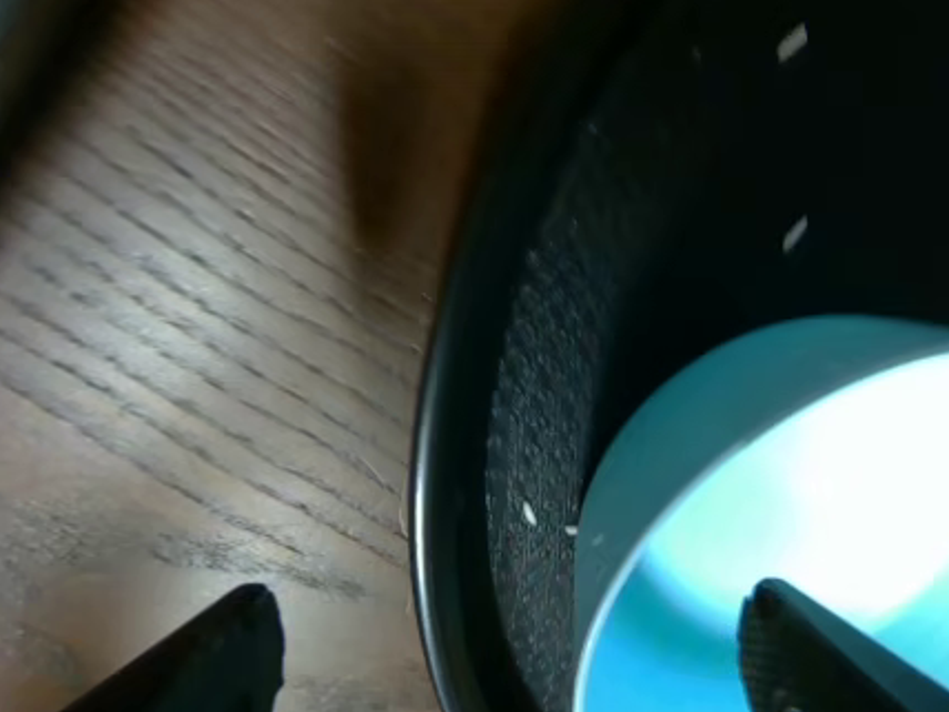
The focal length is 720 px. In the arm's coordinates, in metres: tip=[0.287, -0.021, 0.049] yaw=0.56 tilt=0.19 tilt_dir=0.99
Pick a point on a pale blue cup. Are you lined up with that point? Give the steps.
Pale blue cup: at (934, 471)
Spot straight below the gripper: (464, 446)
Error right in the image ≈ 0.094 m
Error up in the image ≈ -0.007 m
Image right, in the arm's axes = (cos(yaw), sin(yaw)) = (cos(0.56), sin(0.56)) = (0.847, 0.531)
Image up, in the arm's axes = (-sin(yaw), cos(yaw)) = (-0.531, 0.847)
Move = error right * image right + error up * image up = 0.094 * (0.847, 0.531) + (-0.007) * (-0.531, 0.847) = (0.083, 0.044) m
New position = tip + move = (0.287, -0.021) + (0.083, 0.044) = (0.370, 0.023) m
Length of the move = sqrt(0.083^2 + 0.044^2) = 0.094 m
Lined up (within 0.02 m)? 0.094 >= 0.02, so no
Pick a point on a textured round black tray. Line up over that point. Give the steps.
Textured round black tray: at (943, 171)
Spot straight below the gripper: (464, 446)
Error right in the image ≈ 0.097 m
Error up in the image ≈ 0.050 m
Image right, in the arm's axes = (cos(yaw), sin(yaw)) = (cos(0.56), sin(0.56)) = (0.847, 0.531)
Image up, in the arm's axes = (-sin(yaw), cos(yaw)) = (-0.531, 0.847)
Move = error right * image right + error up * image up = 0.097 * (0.847, 0.531) + 0.050 * (-0.531, 0.847) = (0.056, 0.094) m
New position = tip + move = (0.287, -0.021) + (0.056, 0.094) = (0.343, 0.073) m
Length of the move = sqrt(0.056^2 + 0.094^2) = 0.109 m
Lined up before moving (within 0.02 m)? 0.109 >= 0.02, so no
